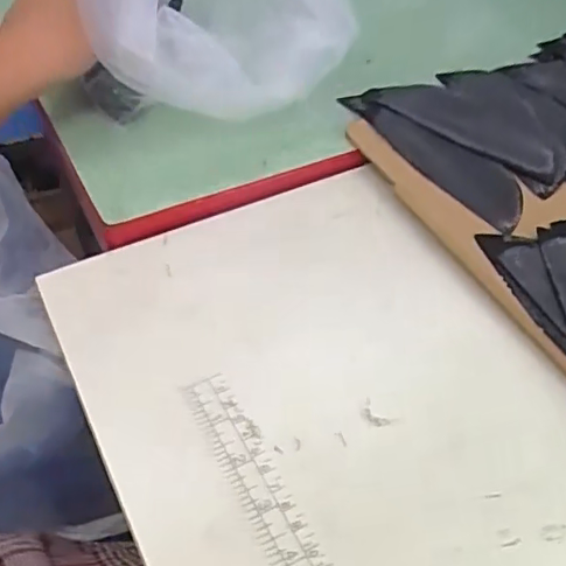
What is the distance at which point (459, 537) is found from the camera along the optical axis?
0.266 meters

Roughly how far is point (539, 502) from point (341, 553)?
0.091 metres

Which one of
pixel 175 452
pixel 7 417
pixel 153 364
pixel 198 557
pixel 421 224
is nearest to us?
pixel 198 557

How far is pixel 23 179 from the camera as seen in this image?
0.551 m

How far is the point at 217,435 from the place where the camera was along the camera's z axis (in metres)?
0.301

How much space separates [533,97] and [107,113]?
0.292m

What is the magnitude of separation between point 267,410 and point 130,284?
4.55 inches

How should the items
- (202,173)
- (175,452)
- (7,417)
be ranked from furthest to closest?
(7,417)
(202,173)
(175,452)

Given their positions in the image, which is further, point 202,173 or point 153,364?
point 202,173

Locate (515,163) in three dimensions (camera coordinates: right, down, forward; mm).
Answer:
(144, -73, 411)

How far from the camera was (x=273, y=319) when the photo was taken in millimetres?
352

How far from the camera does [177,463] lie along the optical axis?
29.2 cm

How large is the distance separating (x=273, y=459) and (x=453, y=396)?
0.092 metres

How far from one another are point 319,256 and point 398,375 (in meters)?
0.094

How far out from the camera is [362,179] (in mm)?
431

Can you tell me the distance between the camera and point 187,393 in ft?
1.040

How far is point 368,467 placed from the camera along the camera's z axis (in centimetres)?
28.9

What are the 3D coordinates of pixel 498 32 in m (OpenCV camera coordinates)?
(0.248, -0.285, 0.771)

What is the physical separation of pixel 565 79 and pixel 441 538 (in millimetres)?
348

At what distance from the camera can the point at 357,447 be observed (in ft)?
0.971

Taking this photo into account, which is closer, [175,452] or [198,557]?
[198,557]

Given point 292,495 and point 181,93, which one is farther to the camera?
point 181,93

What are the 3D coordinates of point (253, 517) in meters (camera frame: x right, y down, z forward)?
(-0.013, 0.102, 0.274)
